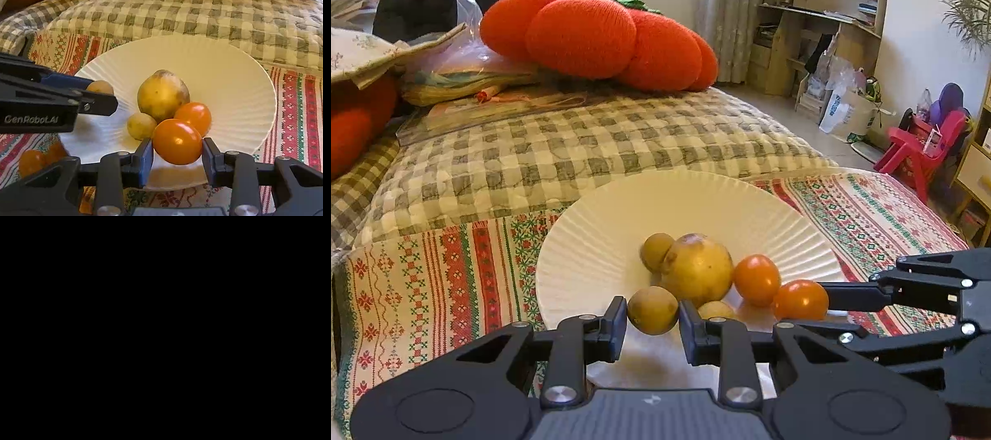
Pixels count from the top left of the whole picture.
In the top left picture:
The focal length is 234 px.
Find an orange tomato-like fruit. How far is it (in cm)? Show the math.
Position in the image: (176, 141)
Endpoints: (170, 163), (184, 121)
Span in pixels = √((184 − 170)² + (163 − 121)²) = 44 px
Physical span ≈ 2.7 cm
Distance from the camera = focal length × physical span ÷ span in pixels = 234 × 2.7 ÷ 44 = 14.4 cm
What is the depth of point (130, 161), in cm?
10.0
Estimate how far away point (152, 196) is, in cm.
18.0
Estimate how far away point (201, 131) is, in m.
0.197
